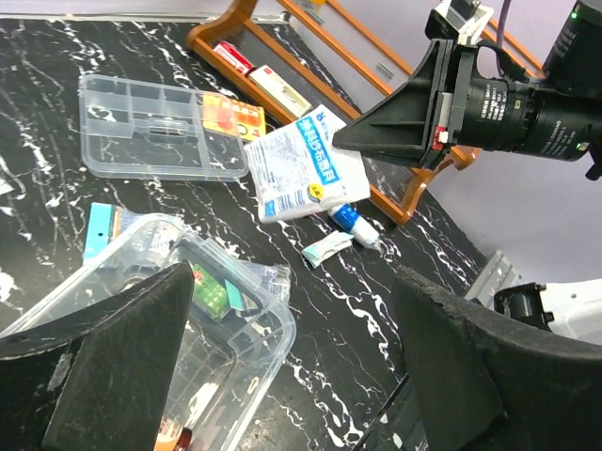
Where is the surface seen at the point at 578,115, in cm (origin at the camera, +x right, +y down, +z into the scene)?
(22.0, -8.7, 28.1)

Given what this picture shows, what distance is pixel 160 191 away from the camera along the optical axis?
0.47 meters

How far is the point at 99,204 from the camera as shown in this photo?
413 millimetres

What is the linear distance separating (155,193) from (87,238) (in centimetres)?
10.2

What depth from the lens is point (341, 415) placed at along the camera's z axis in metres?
0.43

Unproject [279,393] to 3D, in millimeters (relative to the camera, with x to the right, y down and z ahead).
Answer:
(-16, 184, 409)

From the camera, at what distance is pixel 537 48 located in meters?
0.64

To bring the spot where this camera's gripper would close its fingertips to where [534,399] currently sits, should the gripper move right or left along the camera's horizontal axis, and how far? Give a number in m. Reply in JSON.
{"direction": "right", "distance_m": 0.042}

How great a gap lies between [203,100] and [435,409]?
0.56 metres

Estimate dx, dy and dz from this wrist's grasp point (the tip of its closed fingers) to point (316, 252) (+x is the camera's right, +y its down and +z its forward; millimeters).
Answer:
(33, 15, 369)

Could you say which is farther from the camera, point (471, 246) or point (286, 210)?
point (471, 246)

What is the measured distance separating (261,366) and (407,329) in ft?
0.70

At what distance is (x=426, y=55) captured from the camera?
0.31 meters

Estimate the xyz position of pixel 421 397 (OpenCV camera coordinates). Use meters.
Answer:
(0.040, 0.053, 0.113)

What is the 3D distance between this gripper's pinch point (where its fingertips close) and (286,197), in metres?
0.21

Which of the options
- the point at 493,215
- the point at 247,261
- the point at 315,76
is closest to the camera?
the point at 247,261

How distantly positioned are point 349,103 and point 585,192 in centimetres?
48.0

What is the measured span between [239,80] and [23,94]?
314 millimetres

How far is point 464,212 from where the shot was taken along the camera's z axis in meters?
0.81

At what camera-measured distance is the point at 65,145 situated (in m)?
0.43

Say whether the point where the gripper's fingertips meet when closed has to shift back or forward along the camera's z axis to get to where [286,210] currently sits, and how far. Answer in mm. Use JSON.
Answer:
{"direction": "forward", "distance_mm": 200}

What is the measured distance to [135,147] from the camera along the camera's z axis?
0.48 metres

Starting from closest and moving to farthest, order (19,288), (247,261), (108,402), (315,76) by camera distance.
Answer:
(108,402)
(19,288)
(247,261)
(315,76)

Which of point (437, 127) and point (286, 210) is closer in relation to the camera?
point (437, 127)

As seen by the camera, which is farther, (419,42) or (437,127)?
(419,42)

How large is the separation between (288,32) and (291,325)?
0.75m

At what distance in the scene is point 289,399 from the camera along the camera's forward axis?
16.15 inches
